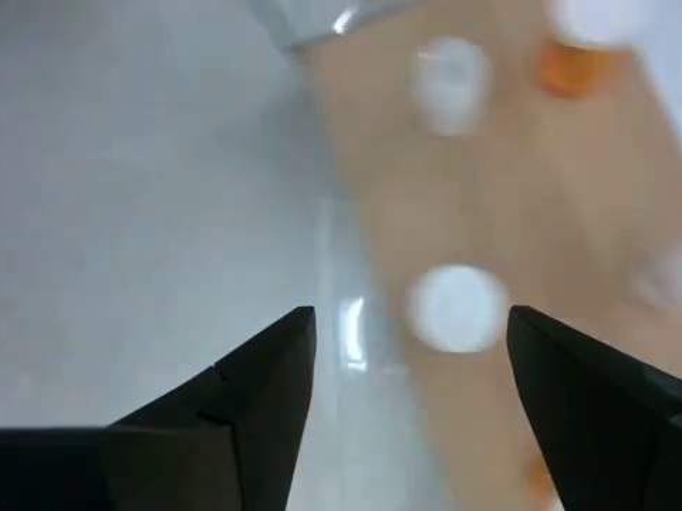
the depth at the spot at pixel (522, 104)?
(a) 10 centimeters (b) 14 centimeters (c) 20 centimeters (d) 28 centimeters
(d)

The spot at pixel (456, 392) and the spot at pixel (522, 104): distance?
(a) 18 centimeters (b) 28 centimeters
(a)

Determine whether the spot at pixel (219, 50) or the spot at pixel (456, 392) is closer to the camera.
(a) the spot at pixel (219, 50) (b) the spot at pixel (456, 392)
(b)

dist the spot at pixel (499, 251) to the spot at pixel (219, 50)?
(a) 28 centimeters (b) 14 centimeters
(a)

i need the depth for the spot at pixel (476, 402)
(a) 7 centimeters (b) 13 centimeters (c) 27 centimeters (d) 54 centimeters
(c)

For the spot at pixel (459, 400) and the spot at pixel (10, 141), whose distance to the camera is larger?
(a) the spot at pixel (459, 400) (b) the spot at pixel (10, 141)
(b)

What is the distance between the camera and the spot at pixel (499, 251)?
(a) 13 centimeters (b) 55 centimeters (c) 113 centimeters (d) 27 centimeters
(d)

The spot at pixel (476, 402) is how far from the spot at pixel (459, 400)? Roughly is fine.
1 centimeter

